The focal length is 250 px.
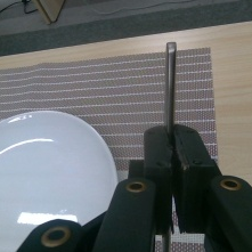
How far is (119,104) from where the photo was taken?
269mm

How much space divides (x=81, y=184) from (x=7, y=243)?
76 mm

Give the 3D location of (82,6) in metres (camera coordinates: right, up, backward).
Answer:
(-0.285, 0.800, -1.684)

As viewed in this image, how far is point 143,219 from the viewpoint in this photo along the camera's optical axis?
0.188 ft

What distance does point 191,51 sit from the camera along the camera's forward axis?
0.283 m

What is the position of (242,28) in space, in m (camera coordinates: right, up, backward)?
(0.138, 0.116, -0.283)

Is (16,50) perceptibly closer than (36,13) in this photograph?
Yes

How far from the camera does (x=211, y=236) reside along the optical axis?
70mm

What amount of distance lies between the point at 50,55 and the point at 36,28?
1501mm

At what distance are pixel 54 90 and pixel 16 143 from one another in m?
0.079

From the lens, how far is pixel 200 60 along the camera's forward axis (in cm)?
27.1

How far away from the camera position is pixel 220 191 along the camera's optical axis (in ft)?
0.216

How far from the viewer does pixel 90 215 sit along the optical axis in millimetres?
203

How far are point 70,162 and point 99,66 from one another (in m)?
0.132

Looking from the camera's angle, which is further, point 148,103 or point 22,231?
point 148,103

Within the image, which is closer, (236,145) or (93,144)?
(236,145)

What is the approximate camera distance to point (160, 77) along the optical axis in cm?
27.5

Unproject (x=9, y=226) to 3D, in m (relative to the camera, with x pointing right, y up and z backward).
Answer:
(-0.100, -0.087, -0.221)

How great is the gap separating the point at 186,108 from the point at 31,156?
6.36 inches

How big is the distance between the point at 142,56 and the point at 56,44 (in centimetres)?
134.3

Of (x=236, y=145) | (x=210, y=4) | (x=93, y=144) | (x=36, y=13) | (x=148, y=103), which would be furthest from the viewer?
(x=36, y=13)

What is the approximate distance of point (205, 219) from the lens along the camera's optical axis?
0.241ft

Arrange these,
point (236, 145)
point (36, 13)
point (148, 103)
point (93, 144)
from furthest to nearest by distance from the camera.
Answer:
point (36, 13)
point (148, 103)
point (93, 144)
point (236, 145)
